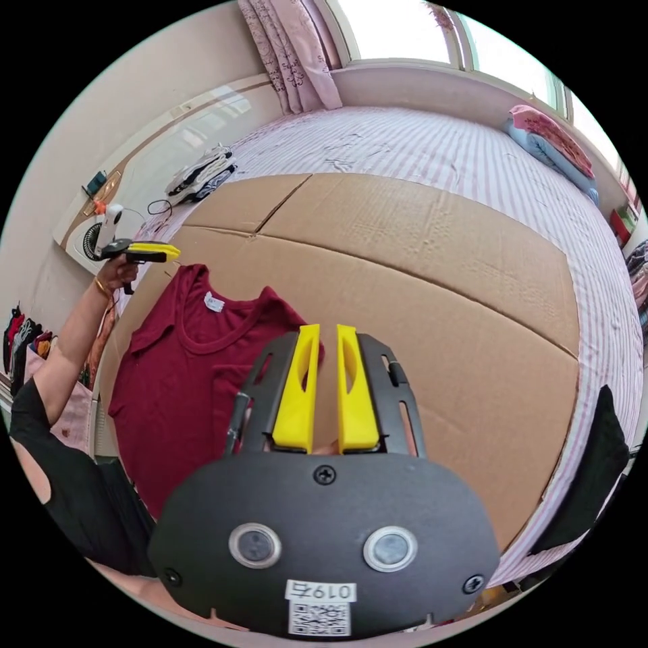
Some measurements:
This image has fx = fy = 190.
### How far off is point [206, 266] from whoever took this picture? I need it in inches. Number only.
21

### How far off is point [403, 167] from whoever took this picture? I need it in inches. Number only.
22

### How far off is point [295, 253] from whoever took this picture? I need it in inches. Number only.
17

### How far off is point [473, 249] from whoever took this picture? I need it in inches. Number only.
13

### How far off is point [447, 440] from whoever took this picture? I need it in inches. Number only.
9

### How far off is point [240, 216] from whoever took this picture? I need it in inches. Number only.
24

